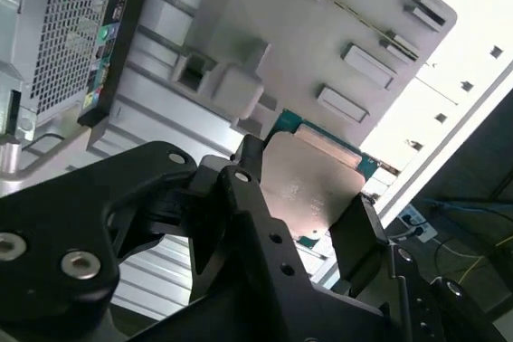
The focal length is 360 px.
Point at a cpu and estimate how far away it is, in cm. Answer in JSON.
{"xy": [311, 184], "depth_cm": 14.3}
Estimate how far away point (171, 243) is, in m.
0.504
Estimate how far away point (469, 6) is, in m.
0.336
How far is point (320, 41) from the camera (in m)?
0.351
